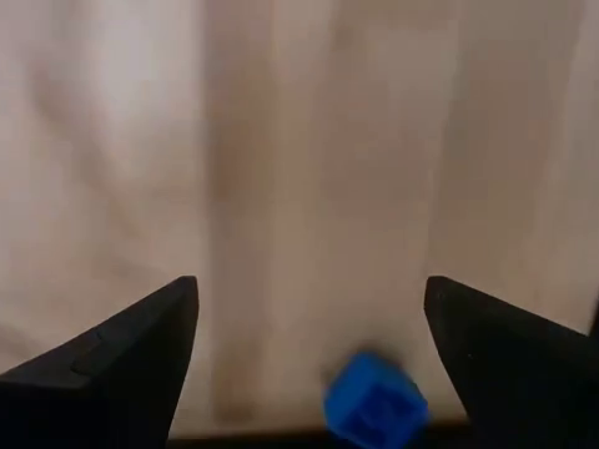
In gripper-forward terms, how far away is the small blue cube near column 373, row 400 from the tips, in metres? I'd say 0.040 metres.
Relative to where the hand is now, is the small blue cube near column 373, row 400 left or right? Right, that's it.
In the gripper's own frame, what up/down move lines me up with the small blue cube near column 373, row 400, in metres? You'd move 0.073 metres down.
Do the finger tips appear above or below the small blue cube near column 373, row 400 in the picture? In the picture, the finger tips are above the small blue cube near column 373, row 400.
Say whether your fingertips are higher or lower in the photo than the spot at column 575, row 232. The fingertips are lower in the photo.
